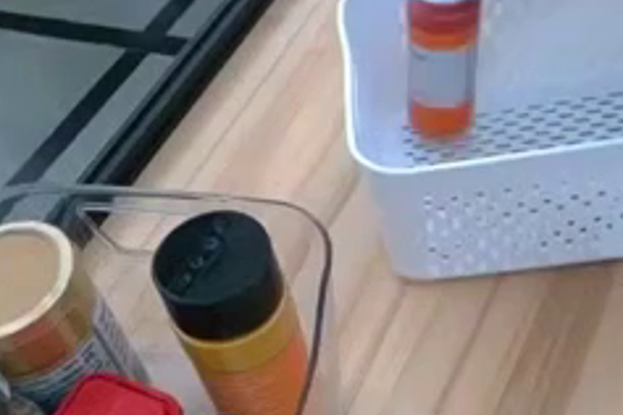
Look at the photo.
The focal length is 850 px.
I need the tan-lidded jar seen at x=19, y=308 at the black lid seen at x=219, y=279. Do I move it left or right in the picture?
1. right 2. left
1
Can you confirm whether the black lid seen at x=219, y=279 is wider than 7 centimetres?
1. No 2. Yes
1
